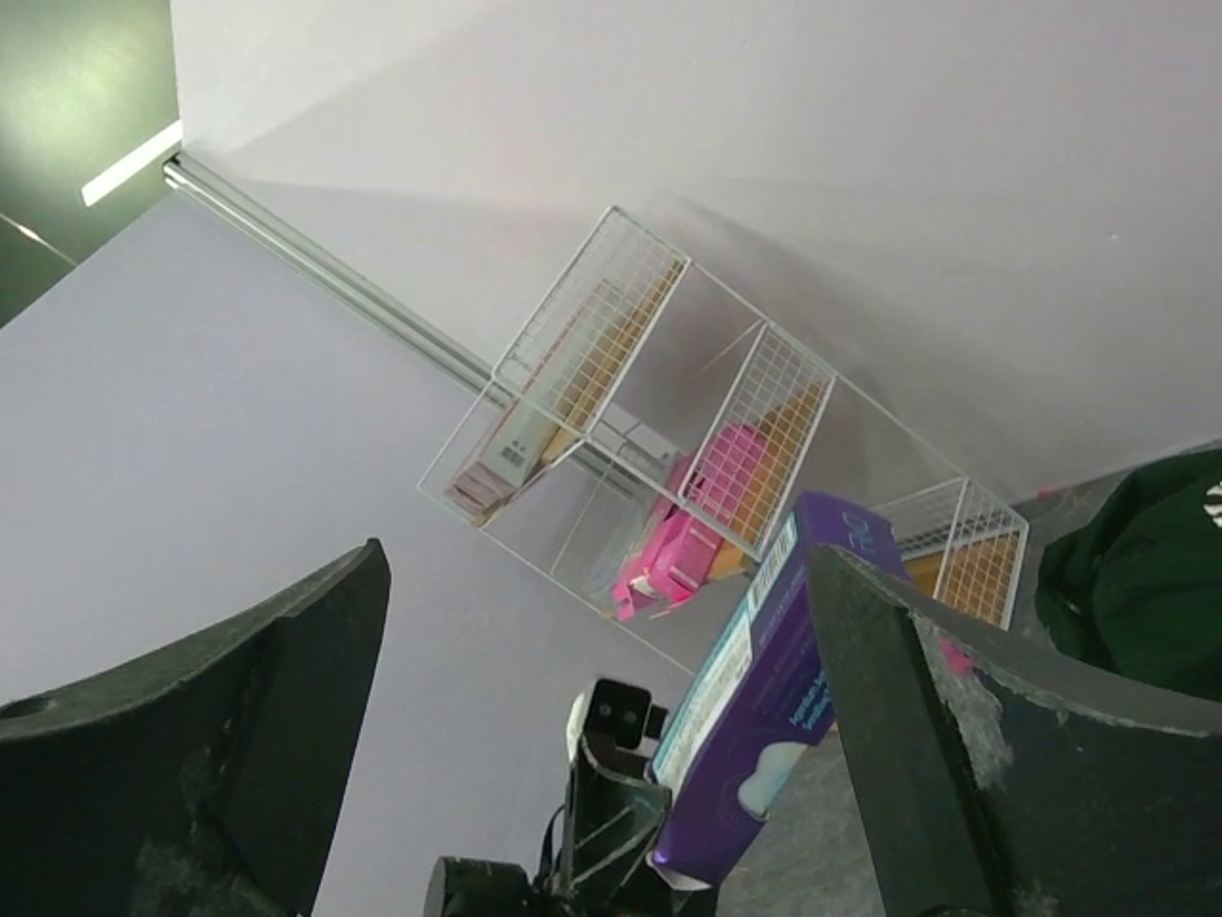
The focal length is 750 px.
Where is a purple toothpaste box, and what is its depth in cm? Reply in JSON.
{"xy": [753, 711], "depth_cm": 29.5}
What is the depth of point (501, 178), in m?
0.701
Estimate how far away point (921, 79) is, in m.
0.473
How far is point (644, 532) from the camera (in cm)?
70.1
